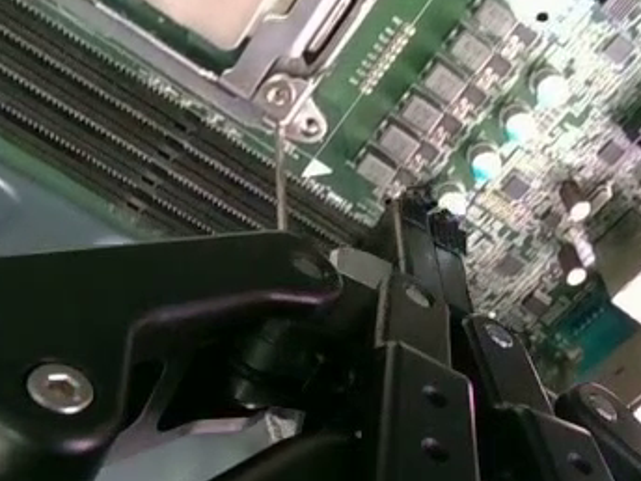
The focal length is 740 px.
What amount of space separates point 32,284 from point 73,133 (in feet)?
0.470

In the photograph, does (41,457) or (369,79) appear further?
(369,79)

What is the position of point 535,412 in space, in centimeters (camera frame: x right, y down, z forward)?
(2.9, 2.3, 9.8)

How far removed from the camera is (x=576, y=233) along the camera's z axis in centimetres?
21.8

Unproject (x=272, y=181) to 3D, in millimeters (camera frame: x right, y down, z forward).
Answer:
(-14, -17, 219)

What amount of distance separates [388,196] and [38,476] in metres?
0.162

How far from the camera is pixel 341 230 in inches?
8.80

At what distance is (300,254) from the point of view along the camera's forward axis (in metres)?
0.114

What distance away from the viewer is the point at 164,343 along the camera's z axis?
0.298ft

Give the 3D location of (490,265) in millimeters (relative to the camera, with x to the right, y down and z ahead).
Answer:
(53, 8, 227)

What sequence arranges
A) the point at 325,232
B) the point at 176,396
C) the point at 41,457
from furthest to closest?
the point at 325,232 → the point at 176,396 → the point at 41,457

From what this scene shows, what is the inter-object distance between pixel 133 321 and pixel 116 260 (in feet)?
0.039

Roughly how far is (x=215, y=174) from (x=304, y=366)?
11.8cm

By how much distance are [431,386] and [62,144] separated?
0.161 m

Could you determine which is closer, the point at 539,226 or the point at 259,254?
the point at 259,254

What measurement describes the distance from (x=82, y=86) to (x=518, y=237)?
5.23 inches

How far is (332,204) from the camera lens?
0.723 feet

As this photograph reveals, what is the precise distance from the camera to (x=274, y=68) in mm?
200

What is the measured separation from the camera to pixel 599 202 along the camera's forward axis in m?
0.209

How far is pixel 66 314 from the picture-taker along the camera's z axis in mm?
81

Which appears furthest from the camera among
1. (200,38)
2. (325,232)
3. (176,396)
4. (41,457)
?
(325,232)

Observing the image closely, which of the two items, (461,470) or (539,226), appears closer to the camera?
(461,470)

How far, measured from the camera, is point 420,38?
7.69 inches
